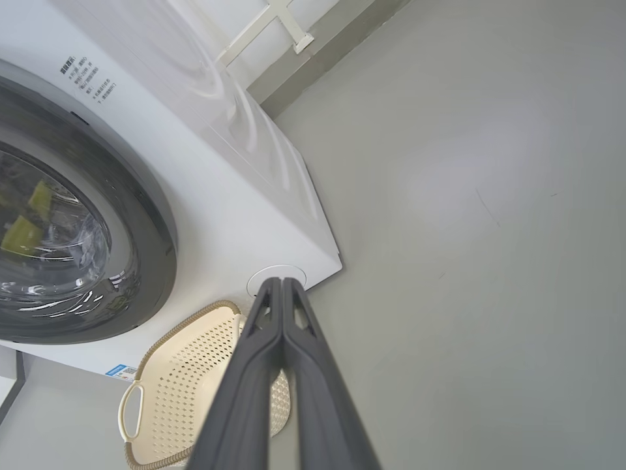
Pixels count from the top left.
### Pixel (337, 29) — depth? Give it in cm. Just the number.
97.2

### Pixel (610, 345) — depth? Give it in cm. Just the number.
33.5

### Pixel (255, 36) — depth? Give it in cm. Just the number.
98.6

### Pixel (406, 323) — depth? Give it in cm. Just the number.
46.7

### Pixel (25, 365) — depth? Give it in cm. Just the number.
130.9

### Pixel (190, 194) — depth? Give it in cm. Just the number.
39.1

